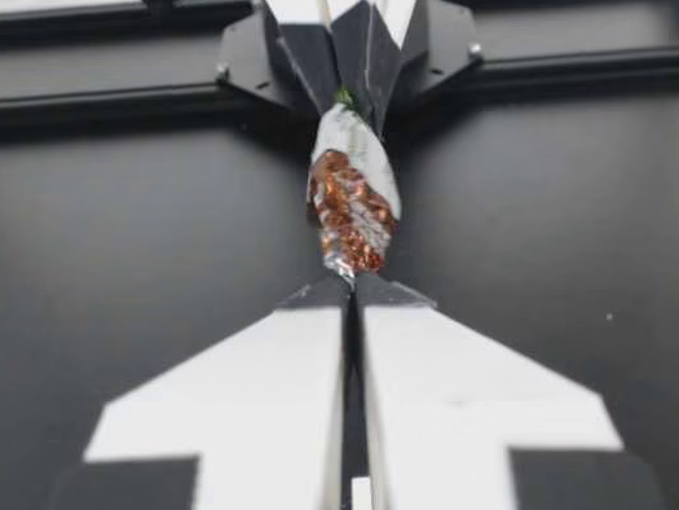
**Question:** Which sits closer to the camera, the surface at 406,247 or the surface at 78,75, in this frame?
**Answer:** The surface at 406,247

**Question:** The surface at 559,180 — depth? No need to be exact.
**Answer:** Around 0.51 m

**Question:** Estimate how far from the lens the surface at 646,250 is. No need to be exact.
**Answer:** Around 0.45 m

**Question:** I'd like to know the distance between the surface at 418,100 and the surface at 78,75. No need to be exact.
**Answer:** Around 0.30 m

**Question:** Depth of the surface at 476,307 from the viewer? No need to be exact.
**Answer:** Around 0.43 m

